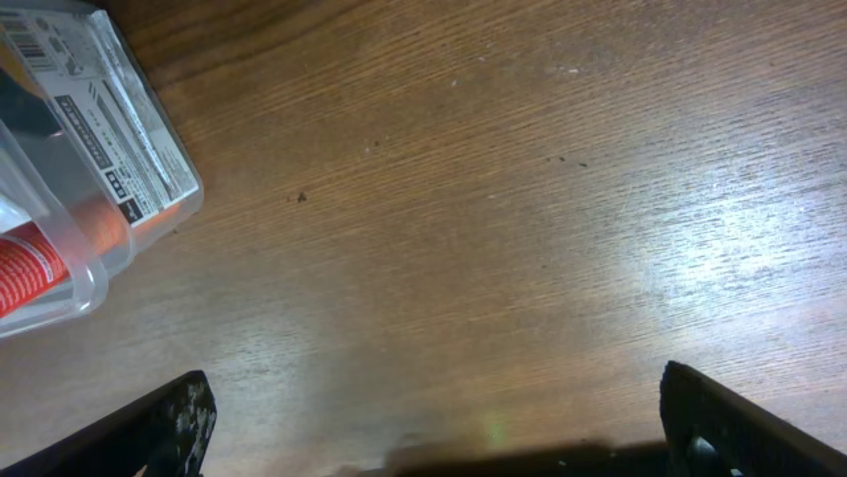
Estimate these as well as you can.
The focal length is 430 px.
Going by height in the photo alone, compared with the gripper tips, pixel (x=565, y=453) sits lower.
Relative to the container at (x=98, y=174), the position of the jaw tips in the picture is lower.
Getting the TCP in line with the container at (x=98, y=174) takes 13.6 centimeters to the left and 2.1 centimeters up.
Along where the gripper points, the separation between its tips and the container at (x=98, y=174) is 10.1 centimeters.
